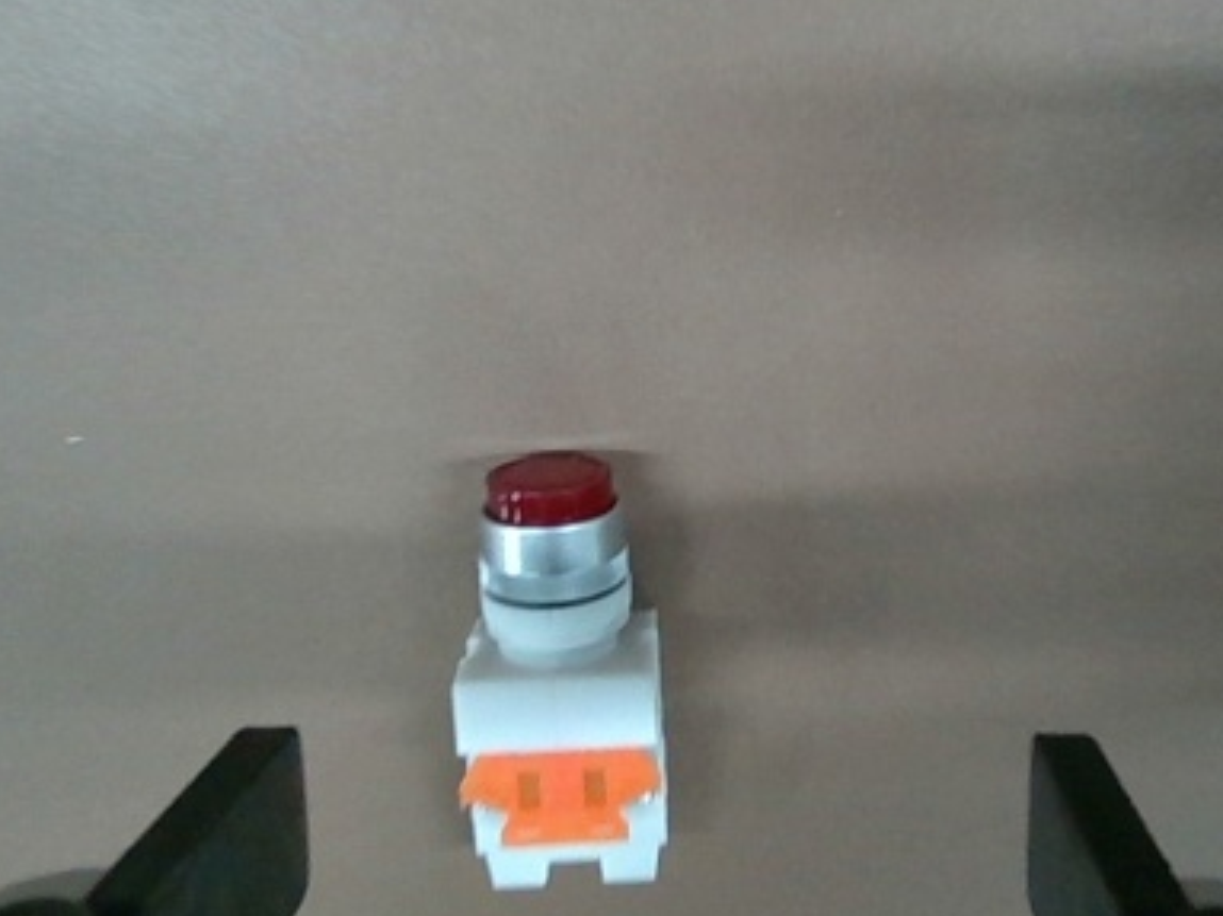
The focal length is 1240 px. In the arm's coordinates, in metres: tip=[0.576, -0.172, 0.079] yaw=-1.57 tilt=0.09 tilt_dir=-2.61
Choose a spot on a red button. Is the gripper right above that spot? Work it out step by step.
Red button: pixel (560, 675)
Spot straight below the gripper: (672, 570)
Error right in the picture ≈ -0.021 m
Error up in the picture ≈ -0.009 m
Picture right, in the arm's axes = (cos(yaw), sin(yaw)) = (cos(-1.57), sin(-1.57)) = (0.001, -1.000)
Picture up, in the arm's axes = (-sin(yaw), cos(yaw)) = (1.000, 0.001)
Move = error right × picture right + error up × picture up = -0.021 × (0.001, -1.000) + (-0.009) × (1.000, 0.001) = (-0.009, 0.021) m
Goal = tip + move = (0.576, -0.172) + (-0.009, 0.021) = (0.567, -0.151) m
Length of the move = √((-0.009)² + 0.021²) = 0.023 m
Lined up (within 0.02 m)? 0.023 ≥ 0.02, so no
